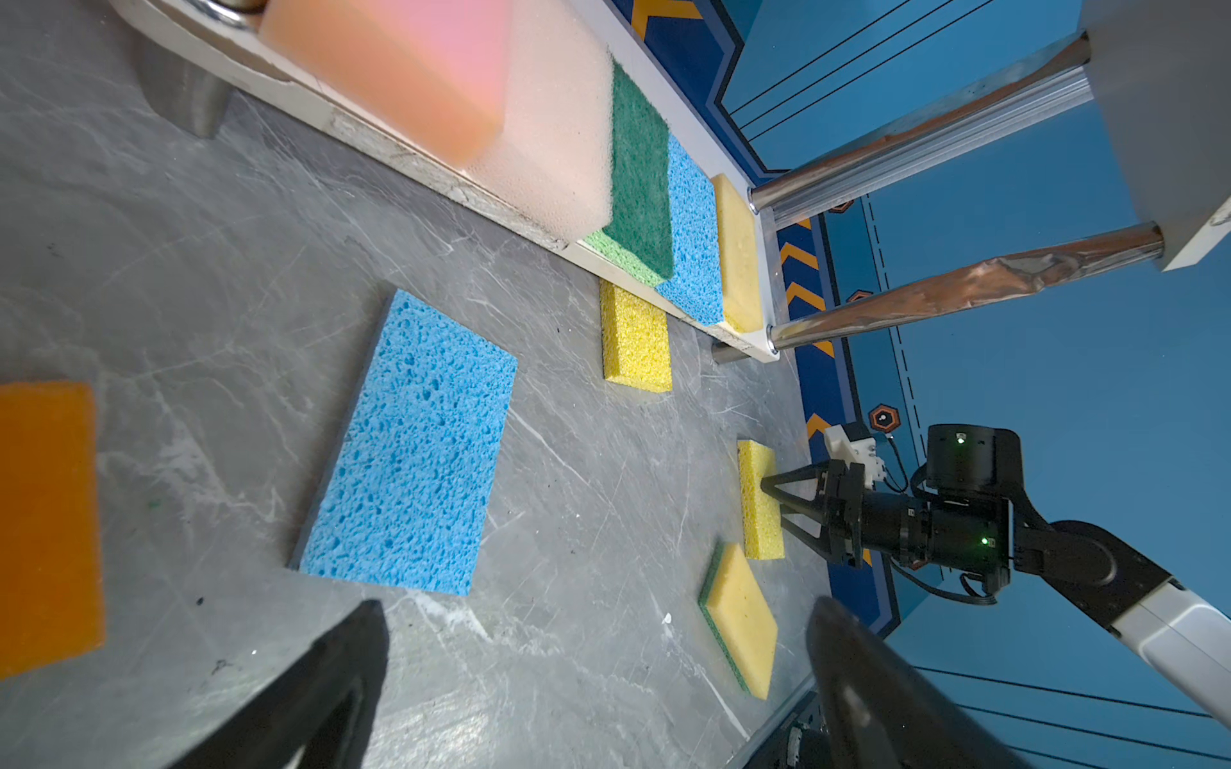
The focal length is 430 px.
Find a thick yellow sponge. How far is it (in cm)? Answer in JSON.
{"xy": [763, 521], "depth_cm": 48.5}
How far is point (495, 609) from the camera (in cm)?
23.2
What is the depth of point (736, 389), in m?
0.533
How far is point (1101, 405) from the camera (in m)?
0.570
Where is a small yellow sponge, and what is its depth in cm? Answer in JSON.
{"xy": [635, 322], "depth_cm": 35.7}
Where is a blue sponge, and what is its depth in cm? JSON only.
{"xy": [395, 524], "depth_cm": 18.9}
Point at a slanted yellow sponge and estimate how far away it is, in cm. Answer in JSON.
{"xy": [741, 623], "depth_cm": 39.1}
